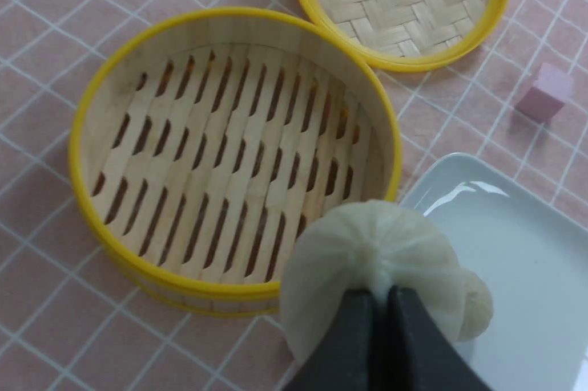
Question: For a two-finger grasp, how wide is the pink cube at column 547, row 95? A rough figure will do.
Answer: 4 centimetres.

